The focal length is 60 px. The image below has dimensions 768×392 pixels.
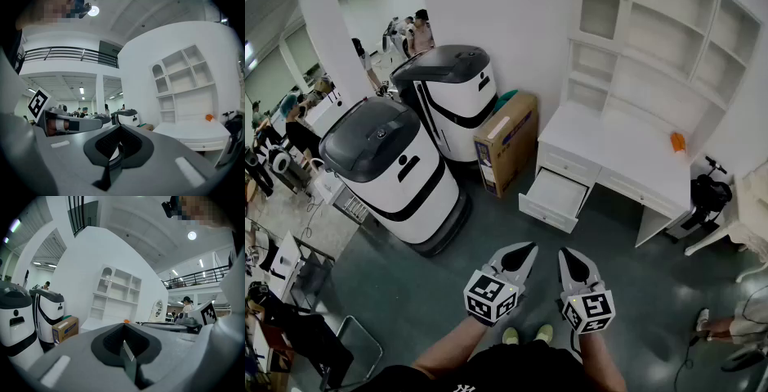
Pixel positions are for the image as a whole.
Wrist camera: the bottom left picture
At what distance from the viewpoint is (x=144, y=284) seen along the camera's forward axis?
1.59 metres

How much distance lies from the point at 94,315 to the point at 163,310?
228.3 centimetres

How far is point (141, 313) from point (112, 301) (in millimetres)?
874

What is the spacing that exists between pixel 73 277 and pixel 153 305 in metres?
2.29

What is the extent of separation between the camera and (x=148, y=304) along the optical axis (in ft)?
5.29

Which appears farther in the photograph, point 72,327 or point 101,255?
point 101,255

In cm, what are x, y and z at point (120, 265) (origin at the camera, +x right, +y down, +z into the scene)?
(-5.6, -73.5, 138.3)

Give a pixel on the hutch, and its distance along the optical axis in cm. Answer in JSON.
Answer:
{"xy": [117, 292], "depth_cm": 133.5}

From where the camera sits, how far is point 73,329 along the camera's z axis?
30.86 inches

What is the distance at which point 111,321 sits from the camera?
1.16 m

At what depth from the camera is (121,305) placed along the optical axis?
1370 millimetres

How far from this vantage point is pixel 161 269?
381.3 cm

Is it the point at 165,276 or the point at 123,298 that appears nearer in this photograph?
the point at 123,298

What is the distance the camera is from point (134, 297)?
1390 mm

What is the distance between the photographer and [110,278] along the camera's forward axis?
1086 mm

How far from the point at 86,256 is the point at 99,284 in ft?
2.89

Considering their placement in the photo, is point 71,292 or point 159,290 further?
point 159,290

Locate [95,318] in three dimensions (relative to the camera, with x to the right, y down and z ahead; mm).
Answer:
(-542, 484, 1047)
